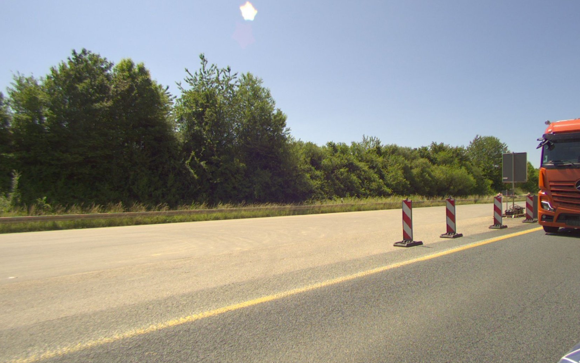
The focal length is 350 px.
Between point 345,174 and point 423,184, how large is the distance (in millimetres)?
15366

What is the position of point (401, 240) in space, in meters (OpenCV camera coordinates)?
(3.19, 1.63, 9.99)

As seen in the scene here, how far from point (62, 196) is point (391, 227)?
2271cm

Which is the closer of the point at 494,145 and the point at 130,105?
the point at 130,105

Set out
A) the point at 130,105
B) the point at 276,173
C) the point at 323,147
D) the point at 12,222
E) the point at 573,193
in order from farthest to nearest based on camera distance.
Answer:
the point at 323,147 → the point at 276,173 → the point at 130,105 → the point at 12,222 → the point at 573,193

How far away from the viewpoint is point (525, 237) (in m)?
10.4

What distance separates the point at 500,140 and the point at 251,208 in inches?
2832

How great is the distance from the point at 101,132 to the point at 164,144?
5.19 metres

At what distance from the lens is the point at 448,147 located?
214 ft

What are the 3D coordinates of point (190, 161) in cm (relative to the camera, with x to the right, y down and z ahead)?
(-891, -170, 3133)

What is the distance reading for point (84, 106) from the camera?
2579 centimetres

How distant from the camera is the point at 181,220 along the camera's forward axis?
77.4 ft

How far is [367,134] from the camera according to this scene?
2480 inches

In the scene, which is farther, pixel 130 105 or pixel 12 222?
pixel 130 105

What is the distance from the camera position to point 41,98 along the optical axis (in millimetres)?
25164

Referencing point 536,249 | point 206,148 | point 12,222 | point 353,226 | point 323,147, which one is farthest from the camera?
point 323,147

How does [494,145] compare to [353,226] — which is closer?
[353,226]

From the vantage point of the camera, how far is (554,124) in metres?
11.6

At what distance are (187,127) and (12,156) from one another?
1339 cm

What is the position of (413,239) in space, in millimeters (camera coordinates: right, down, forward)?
(3660, 1652, 10317)

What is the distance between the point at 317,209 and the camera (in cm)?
3205

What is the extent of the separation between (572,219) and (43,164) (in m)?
30.5

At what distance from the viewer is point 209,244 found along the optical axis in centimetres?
1076
